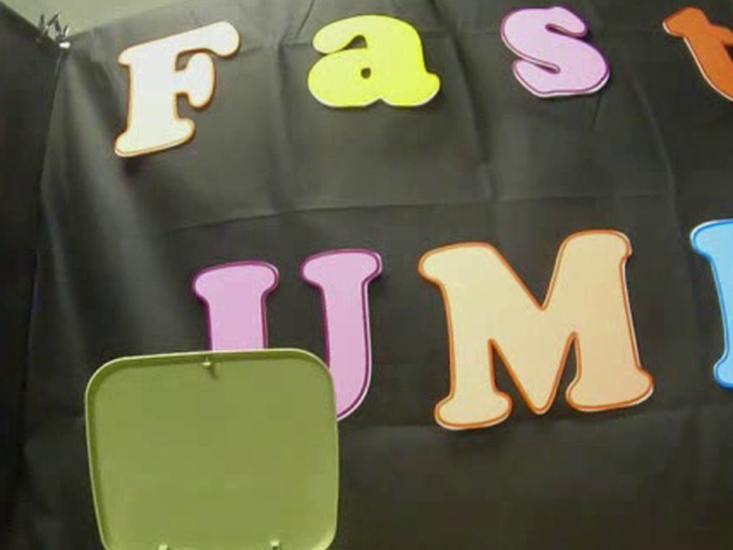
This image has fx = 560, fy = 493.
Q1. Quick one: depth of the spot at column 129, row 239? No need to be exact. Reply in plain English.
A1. It's about 880 mm away.

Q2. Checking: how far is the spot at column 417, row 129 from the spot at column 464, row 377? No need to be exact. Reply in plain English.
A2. 442 mm

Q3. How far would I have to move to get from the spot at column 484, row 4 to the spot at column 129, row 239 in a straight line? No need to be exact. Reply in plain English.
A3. Straight line: 837 mm.

